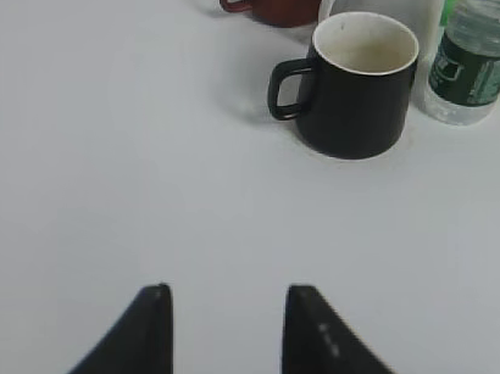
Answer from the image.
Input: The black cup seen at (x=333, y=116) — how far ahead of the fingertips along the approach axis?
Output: approximately 345mm
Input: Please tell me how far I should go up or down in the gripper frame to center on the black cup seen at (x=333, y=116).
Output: 52mm down
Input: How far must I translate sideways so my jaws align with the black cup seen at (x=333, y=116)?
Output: 87mm to the right
